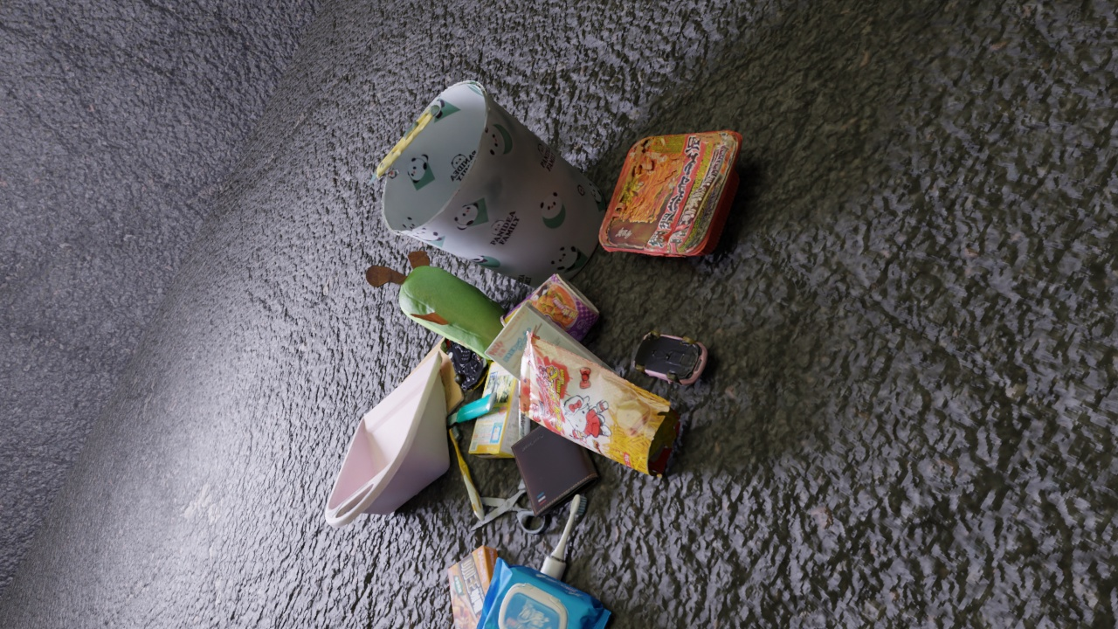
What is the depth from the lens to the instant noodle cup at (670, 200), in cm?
100.6
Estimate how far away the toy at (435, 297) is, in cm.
118.6
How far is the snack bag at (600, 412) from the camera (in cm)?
93.7
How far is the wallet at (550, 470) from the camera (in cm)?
102.1
